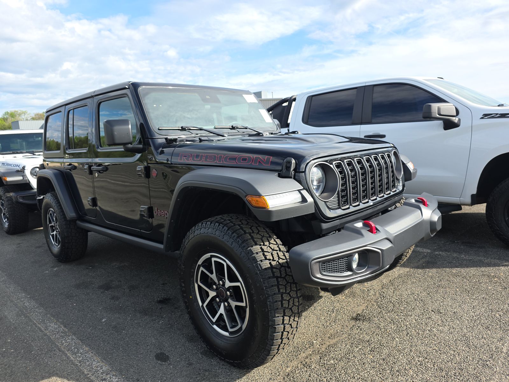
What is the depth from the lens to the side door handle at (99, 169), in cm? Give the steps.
Edges: (90, 169), (108, 169)
Real size parallel to the image plane ≈ 15.9 cm
Apparent size = 108 - 90 = 18 px
Focal length ≈ 340 px
Depth = focal length · real size / apparent size = 340 · 15.9 / 18 = 300.3 cm
